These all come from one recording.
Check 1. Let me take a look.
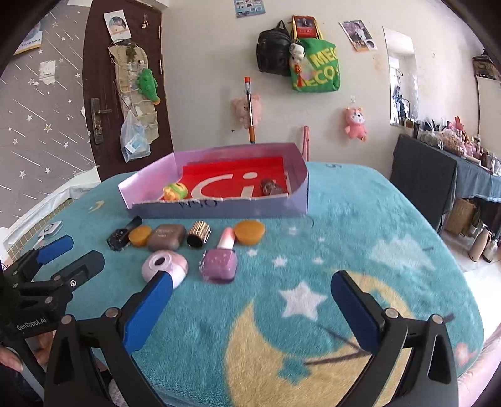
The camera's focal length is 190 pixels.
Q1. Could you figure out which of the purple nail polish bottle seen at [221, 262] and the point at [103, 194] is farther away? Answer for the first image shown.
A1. The point at [103, 194], it's more distant.

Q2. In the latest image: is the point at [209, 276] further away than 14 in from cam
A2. No

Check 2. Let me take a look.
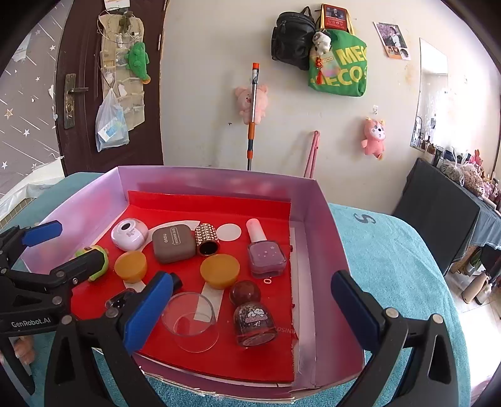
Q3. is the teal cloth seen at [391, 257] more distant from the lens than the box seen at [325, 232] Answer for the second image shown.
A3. Yes

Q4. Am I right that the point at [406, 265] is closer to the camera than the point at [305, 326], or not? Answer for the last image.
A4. No

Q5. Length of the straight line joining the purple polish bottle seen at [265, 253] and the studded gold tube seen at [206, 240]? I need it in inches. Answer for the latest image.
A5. Around 2.4 in, point to point.

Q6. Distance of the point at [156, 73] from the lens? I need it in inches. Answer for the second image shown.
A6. I'd estimate 35.0 in.

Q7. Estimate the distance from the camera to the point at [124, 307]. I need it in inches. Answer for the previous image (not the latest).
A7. That's 2.6 in.

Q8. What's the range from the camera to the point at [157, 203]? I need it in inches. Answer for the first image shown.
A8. Around 10.5 in.

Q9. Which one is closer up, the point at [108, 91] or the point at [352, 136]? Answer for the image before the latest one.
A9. the point at [108, 91]

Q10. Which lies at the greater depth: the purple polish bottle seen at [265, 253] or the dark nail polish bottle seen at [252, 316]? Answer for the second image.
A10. I'd go with the purple polish bottle.

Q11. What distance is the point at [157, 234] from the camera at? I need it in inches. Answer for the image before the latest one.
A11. Close to 9.1 in.

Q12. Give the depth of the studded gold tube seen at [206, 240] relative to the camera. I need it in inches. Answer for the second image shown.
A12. Around 7.6 in.

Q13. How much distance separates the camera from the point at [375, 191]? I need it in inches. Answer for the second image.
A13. Somewhere near 44.4 in.

